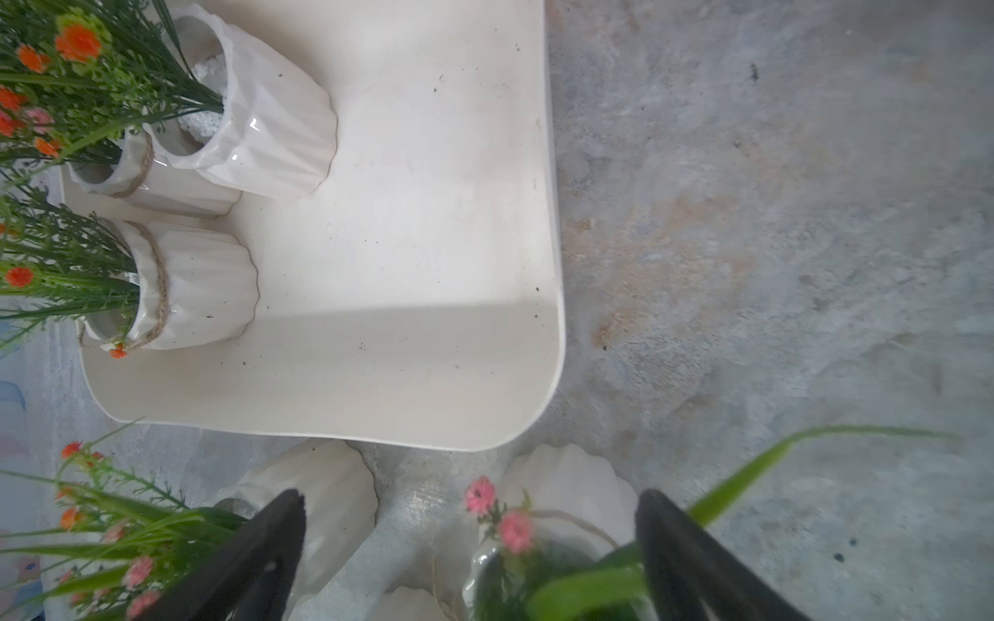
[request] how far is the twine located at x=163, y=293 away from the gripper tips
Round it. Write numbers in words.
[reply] Twenty-five centimetres
